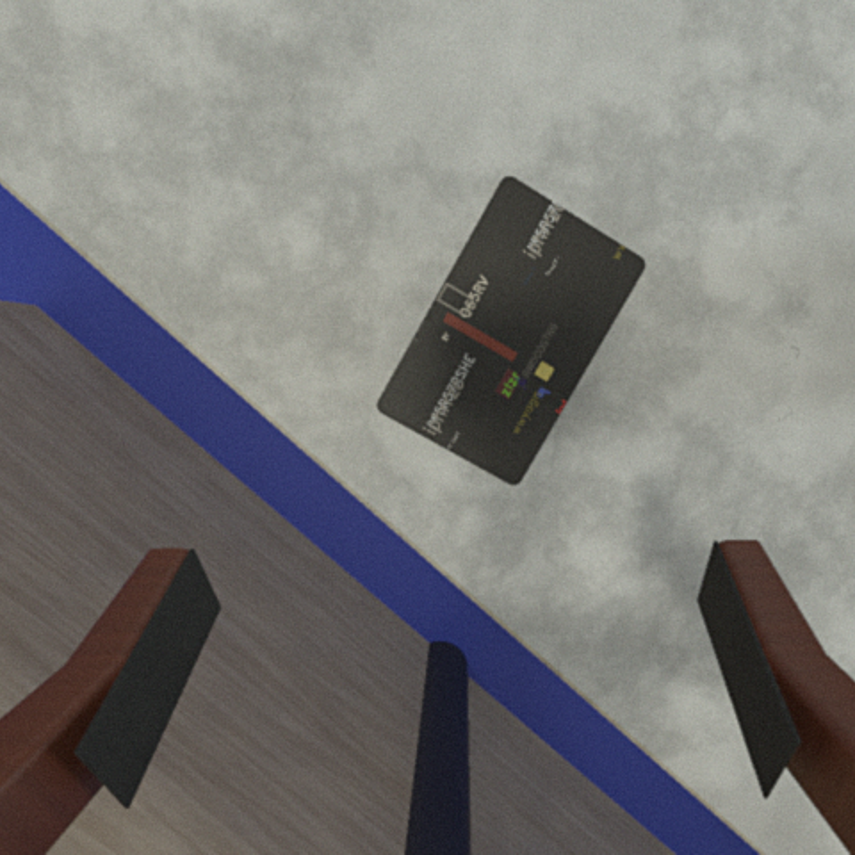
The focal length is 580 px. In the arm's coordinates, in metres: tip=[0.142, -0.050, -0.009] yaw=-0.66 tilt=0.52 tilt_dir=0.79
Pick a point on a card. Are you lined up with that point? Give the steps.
Card: pixel (512, 332)
Where the gripper would land: (459, 491)
Offset right in the picture ≈ 0.019 m
Offset up in the picture ≈ 0.053 m
Picture right, in the arm's axes = (cos(yaw), sin(yaw)) = (cos(-0.66), sin(-0.66)) = (0.790, -0.613)
Picture up, in the arm's axes = (-sin(yaw), cos(yaw)) = (0.613, 0.790)
Move = offset right × picture right + offset up × picture up = 0.019 × (0.790, -0.613) + 0.053 × (0.613, 0.790) = (0.047, 0.030) m
Goal = tip + move = (0.142, -0.050) + (0.047, 0.030) = (0.189, -0.020) m
Distance to move = √(0.047² + 0.030²) = 0.056 m
Lined up (within 0.02 m)? 0.056 ≥ 0.02, so no
